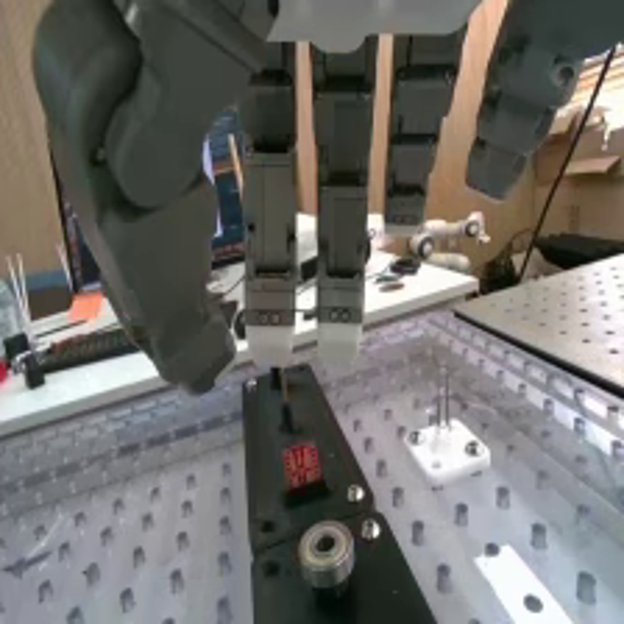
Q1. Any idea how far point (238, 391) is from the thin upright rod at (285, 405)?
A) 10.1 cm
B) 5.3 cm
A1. A) 10.1 cm

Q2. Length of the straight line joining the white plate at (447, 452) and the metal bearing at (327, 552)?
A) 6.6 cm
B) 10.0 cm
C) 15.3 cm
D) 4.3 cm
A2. B) 10.0 cm

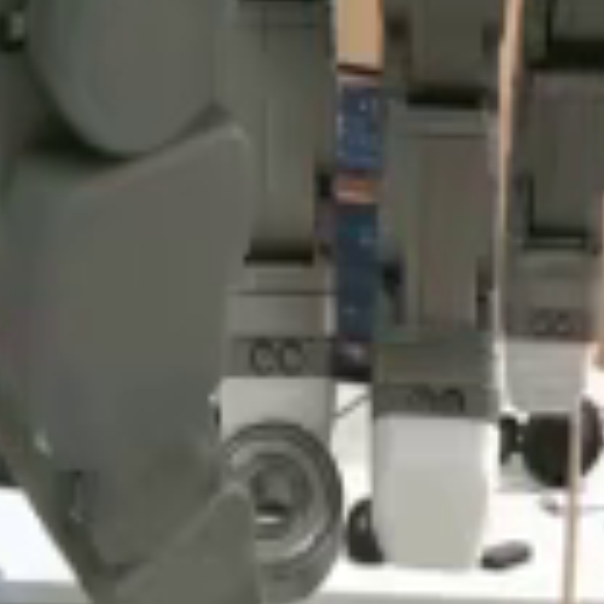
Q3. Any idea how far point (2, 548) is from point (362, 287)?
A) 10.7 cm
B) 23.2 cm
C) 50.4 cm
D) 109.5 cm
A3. C) 50.4 cm

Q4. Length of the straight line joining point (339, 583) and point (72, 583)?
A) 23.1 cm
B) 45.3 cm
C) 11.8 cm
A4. A) 23.1 cm

